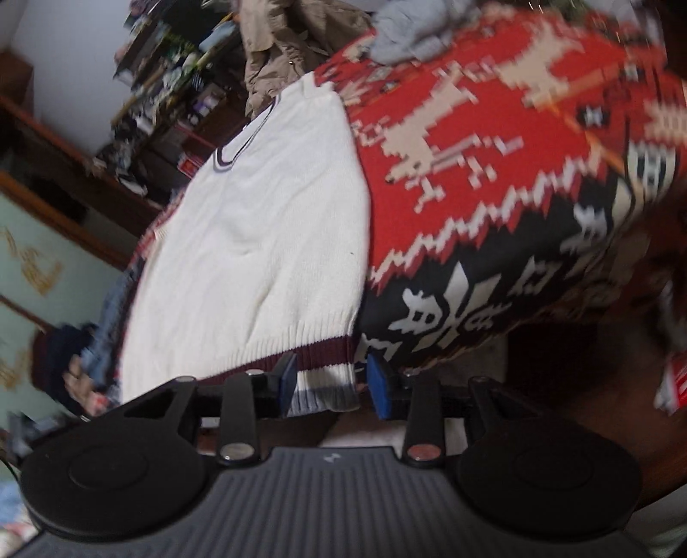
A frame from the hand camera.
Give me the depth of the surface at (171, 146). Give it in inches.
86.4 in
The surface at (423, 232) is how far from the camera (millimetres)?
168 mm
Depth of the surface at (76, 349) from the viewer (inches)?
46.5 in
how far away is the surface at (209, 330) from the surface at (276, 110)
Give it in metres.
0.413 m
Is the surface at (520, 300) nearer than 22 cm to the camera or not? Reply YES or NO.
YES
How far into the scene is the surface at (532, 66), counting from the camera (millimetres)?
163 mm
